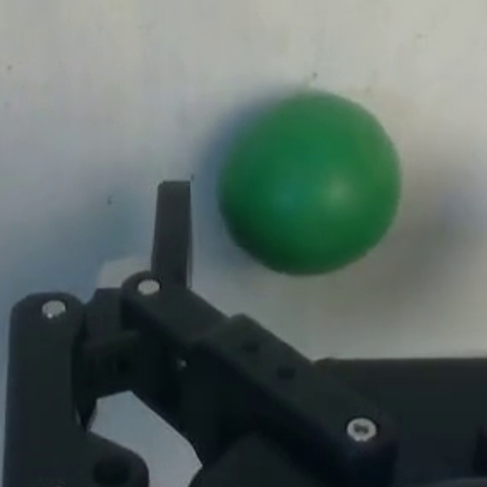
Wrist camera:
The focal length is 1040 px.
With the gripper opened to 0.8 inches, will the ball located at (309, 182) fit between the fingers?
no

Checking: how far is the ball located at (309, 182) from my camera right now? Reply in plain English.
The ball located at (309, 182) lies at roughly 9.3 inches from the camera.

